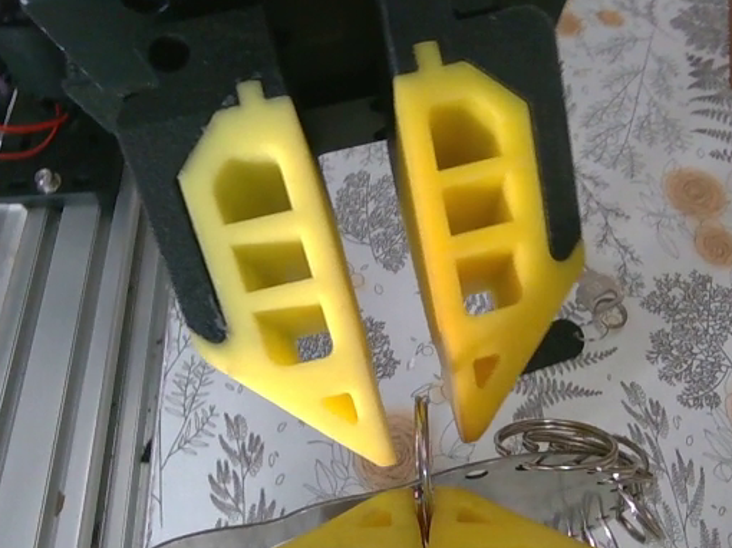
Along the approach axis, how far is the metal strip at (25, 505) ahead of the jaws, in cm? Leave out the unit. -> 12.2
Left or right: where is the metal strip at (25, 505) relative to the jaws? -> left
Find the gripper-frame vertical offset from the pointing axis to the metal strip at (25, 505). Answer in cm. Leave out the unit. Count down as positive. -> 11.8
